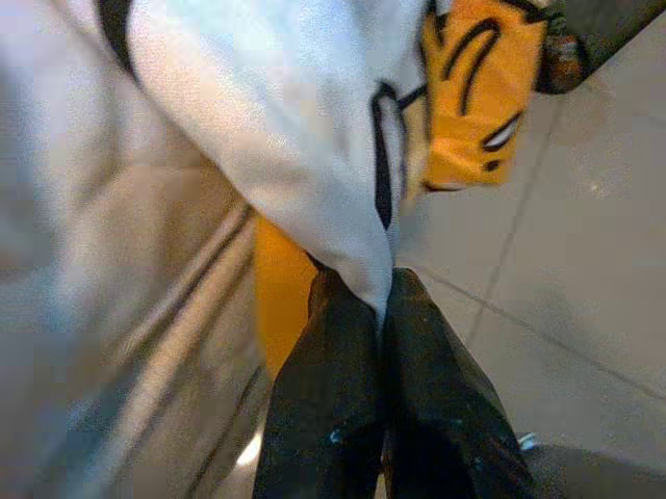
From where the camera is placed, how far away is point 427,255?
676 millimetres

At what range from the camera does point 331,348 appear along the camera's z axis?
0.066 m

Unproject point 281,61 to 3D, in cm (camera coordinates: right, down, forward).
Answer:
(-0.9, -3.3, 7.3)

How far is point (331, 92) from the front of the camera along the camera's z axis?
0.256ft

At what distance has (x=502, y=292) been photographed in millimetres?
671

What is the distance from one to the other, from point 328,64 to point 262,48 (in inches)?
0.51

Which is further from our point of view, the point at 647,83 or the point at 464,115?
the point at 647,83

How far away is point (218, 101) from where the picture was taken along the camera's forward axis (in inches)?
2.65

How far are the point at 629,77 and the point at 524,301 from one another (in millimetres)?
565

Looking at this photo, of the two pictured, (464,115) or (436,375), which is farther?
(464,115)

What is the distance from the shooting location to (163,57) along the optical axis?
68 millimetres

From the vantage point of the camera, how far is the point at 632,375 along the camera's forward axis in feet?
2.136

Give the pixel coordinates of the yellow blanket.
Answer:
(302, 156)

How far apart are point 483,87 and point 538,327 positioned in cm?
54.6

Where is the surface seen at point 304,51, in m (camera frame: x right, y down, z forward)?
(-0.006, -0.036, 0.077)

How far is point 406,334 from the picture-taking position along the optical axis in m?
0.069

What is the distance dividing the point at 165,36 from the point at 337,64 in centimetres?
3.0
